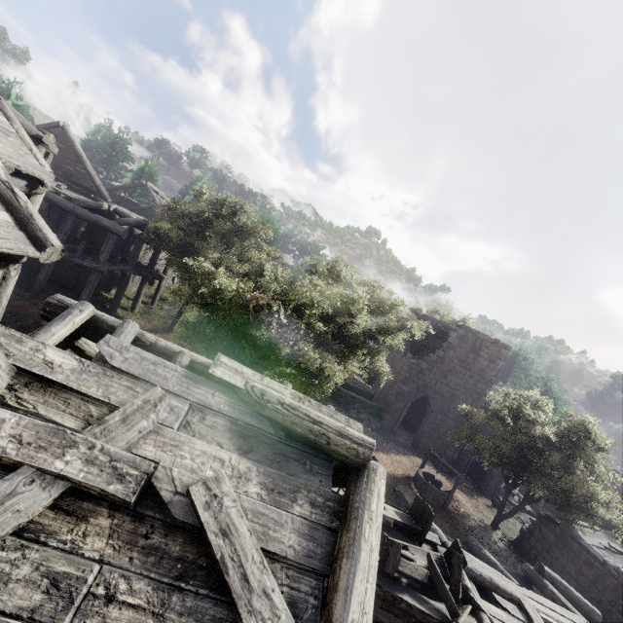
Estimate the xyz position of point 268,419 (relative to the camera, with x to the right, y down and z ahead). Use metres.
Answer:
(-0.56, 1.40, 4.06)

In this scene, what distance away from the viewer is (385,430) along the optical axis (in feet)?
74.5

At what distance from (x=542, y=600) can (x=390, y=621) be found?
5795 mm

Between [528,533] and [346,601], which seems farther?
[528,533]

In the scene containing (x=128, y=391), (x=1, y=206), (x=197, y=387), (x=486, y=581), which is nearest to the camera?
(x=128, y=391)

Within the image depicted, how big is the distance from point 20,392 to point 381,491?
157 inches

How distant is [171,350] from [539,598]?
474 inches

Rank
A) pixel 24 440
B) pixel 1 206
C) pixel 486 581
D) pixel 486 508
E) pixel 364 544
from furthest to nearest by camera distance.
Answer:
pixel 486 508, pixel 486 581, pixel 1 206, pixel 364 544, pixel 24 440

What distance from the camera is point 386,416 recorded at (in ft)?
74.1

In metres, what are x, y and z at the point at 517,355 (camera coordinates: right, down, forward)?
(29.51, 6.35, 44.66)

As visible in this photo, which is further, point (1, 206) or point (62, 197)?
point (62, 197)

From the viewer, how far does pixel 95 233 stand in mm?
18625

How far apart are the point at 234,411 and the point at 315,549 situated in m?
1.74

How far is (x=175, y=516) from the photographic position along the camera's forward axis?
2832mm

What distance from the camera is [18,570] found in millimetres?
2258

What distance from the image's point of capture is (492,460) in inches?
642

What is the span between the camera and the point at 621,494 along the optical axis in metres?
21.2

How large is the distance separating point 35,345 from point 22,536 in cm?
188

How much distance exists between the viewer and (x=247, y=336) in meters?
12.0

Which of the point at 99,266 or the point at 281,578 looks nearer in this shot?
the point at 281,578

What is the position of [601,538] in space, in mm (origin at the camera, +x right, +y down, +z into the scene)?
(16386, 12861, 17625)

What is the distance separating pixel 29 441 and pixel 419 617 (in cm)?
762

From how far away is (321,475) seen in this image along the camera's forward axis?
12.8 ft
